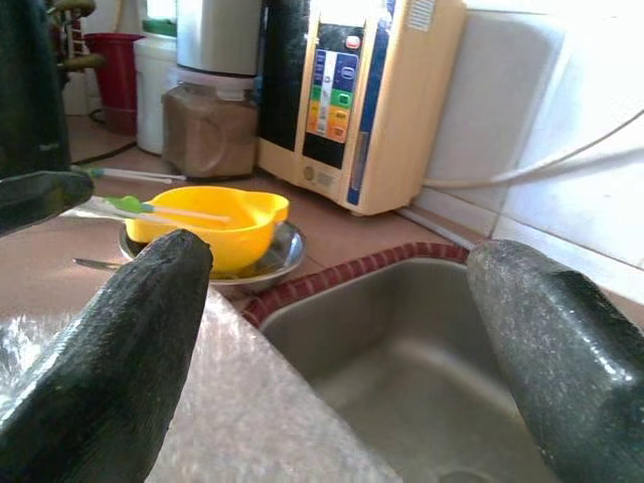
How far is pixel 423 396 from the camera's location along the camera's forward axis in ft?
1.583

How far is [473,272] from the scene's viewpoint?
95 mm

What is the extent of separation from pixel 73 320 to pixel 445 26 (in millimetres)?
513

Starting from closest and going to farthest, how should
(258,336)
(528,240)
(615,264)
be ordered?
(258,336) → (615,264) → (528,240)

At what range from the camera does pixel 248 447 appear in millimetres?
184

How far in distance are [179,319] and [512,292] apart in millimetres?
65

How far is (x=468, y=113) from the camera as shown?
1.801ft

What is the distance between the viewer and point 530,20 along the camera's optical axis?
481mm

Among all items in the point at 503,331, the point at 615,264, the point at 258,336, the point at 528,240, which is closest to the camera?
the point at 503,331

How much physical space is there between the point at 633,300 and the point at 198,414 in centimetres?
48.4

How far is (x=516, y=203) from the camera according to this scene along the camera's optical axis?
0.523 meters

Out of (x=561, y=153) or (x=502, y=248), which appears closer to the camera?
(x=502, y=248)

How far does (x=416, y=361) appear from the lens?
518 millimetres

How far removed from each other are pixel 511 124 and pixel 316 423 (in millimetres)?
460

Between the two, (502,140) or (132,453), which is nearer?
(132,453)

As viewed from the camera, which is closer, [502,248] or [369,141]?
[502,248]

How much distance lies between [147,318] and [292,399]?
16.5cm

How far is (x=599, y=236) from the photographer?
18.28 inches

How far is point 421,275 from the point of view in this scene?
1.625 ft

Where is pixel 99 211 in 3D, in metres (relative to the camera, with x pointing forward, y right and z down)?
(0.307, -0.171, -0.017)

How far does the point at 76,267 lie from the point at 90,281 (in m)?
0.028

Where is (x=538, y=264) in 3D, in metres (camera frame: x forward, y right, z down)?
(0.078, 0.042, 0.006)

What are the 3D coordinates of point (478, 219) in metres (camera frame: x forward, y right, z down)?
(0.563, 0.219, -0.021)
